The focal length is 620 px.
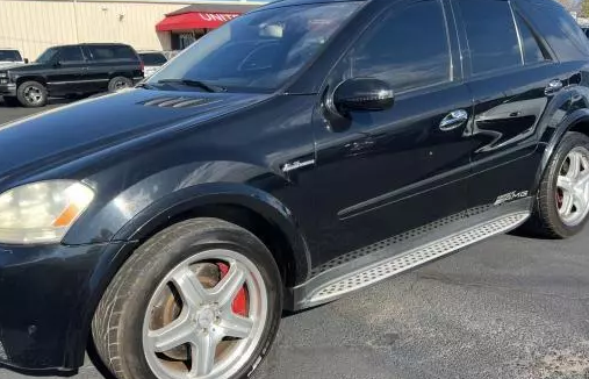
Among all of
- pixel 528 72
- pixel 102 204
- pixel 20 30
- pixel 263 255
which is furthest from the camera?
pixel 20 30

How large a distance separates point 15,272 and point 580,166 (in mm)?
4144

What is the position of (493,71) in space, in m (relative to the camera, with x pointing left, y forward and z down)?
(-1.25, 3.96, -0.75)

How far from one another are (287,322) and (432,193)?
109 cm

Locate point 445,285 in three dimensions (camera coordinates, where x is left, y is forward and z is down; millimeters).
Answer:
(-956, 3991, 607)

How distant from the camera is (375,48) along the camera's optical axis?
3350mm

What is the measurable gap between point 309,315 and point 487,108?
5.40 feet

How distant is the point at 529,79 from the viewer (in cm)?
416

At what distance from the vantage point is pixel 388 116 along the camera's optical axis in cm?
325

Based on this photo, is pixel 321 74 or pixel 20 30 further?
pixel 20 30

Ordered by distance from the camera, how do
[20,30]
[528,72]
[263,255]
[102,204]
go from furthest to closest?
[20,30], [528,72], [263,255], [102,204]

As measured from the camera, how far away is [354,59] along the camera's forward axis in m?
3.24

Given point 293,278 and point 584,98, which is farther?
point 584,98

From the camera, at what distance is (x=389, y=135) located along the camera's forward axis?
127 inches

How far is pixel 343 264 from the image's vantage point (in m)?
3.18

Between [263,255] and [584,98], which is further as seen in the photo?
[584,98]

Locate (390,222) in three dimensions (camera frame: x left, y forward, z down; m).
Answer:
(-0.51, 3.35, 0.18)

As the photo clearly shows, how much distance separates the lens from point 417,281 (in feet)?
13.2

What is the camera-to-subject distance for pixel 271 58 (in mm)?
3422

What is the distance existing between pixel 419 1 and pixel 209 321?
2217 millimetres

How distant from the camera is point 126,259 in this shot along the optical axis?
2406mm

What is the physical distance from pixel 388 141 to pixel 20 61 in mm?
22256

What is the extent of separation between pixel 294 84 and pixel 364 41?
0.53m
